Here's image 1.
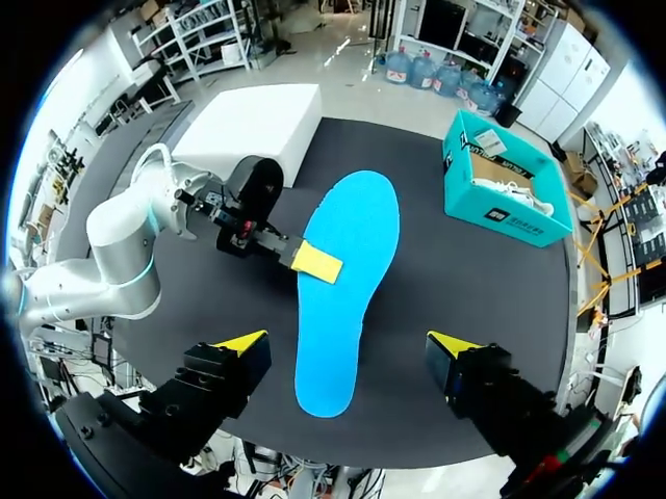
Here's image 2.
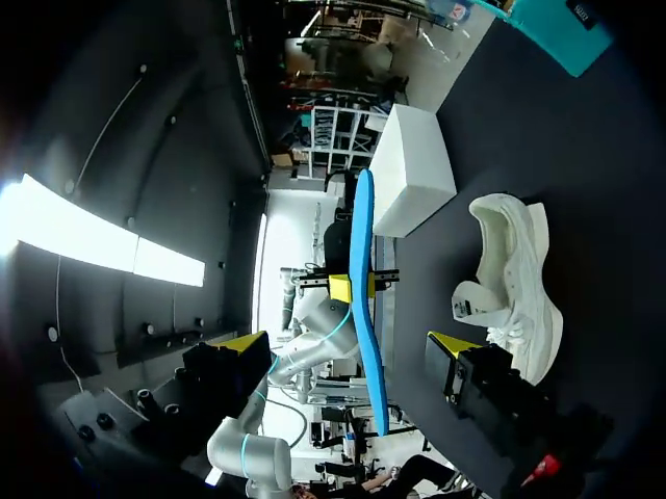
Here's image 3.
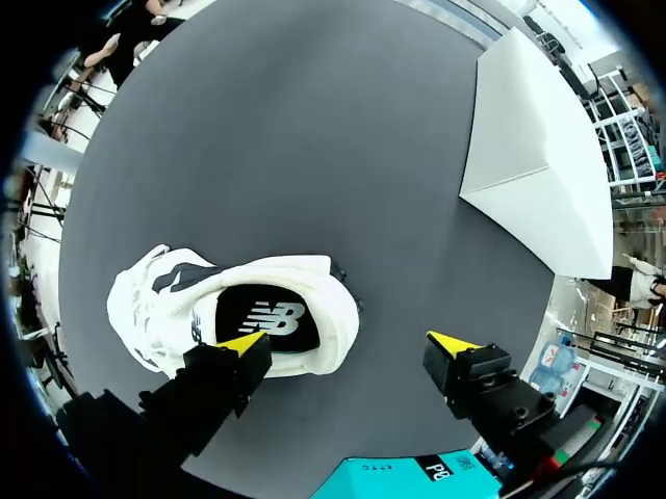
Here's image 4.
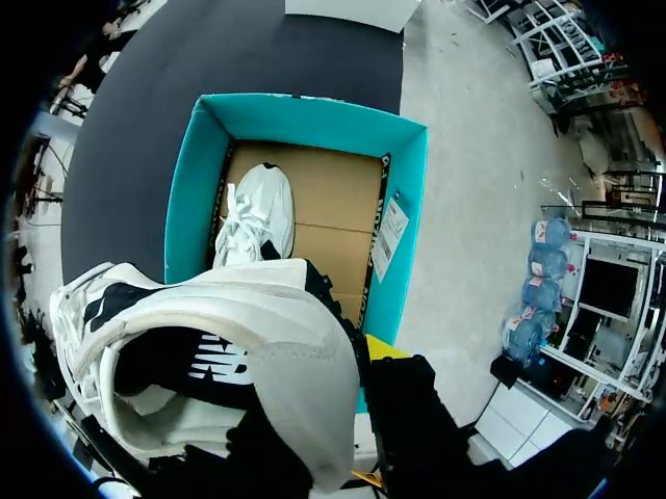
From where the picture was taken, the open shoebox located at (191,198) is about 0.22 metres away.
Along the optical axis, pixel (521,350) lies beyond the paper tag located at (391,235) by 1.05 metres.
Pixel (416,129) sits 0.23 metres from the camera.
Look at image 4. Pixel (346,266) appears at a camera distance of 0.38 metres.
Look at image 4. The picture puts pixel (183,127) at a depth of 0.28 metres.
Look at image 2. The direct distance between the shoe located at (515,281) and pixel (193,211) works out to 4.09 metres.
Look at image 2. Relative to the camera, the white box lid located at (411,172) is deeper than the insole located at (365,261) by 0.30 metres.
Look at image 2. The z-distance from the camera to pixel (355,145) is 4.07 metres.
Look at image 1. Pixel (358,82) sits 1.85 metres from the camera.
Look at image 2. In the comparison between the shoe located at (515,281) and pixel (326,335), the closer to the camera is the shoe located at (515,281).
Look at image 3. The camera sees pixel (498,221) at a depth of 0.25 metres.
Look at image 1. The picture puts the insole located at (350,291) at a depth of 0.19 metres.
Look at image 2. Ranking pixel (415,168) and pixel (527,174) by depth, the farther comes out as pixel (415,168).
